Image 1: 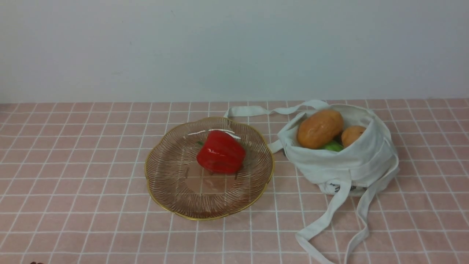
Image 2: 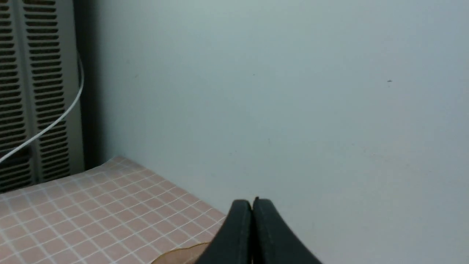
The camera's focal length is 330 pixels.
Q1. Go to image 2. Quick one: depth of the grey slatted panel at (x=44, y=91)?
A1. Somewhere near 0.835 m.

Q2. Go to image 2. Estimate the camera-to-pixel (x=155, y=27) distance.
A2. Looks like 0.765 m.

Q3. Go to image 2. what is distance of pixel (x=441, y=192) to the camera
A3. Its depth is about 0.475 m.

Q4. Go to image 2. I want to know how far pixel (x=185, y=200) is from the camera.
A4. The camera is 0.808 m from pixel (x=185, y=200).

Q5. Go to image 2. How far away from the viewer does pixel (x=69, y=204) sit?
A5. The depth is 0.739 m.

